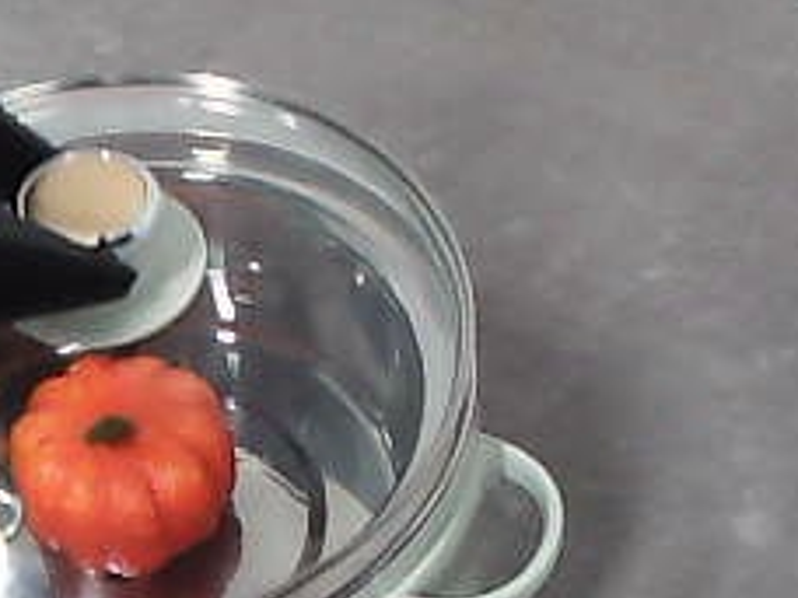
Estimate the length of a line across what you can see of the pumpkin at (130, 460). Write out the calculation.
Physical size ~ 7.7 cm
Edges: (23, 501), (229, 424)
Size in the image = sqrt((229 - 23)**2 + (501 - 424)**2) = 220 px
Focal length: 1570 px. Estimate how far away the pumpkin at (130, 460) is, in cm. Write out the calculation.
Depth = focal length * physical size / size in the image = 1570 * 7.7 / 220 = 55.0 cm
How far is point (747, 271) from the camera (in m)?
0.706
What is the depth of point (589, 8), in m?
0.837
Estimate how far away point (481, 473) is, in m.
0.500
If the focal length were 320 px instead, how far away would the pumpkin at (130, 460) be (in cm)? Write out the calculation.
Depth = focal length * physical size / size in the image = 320 * 7.7 / 220 = 11.2 cm
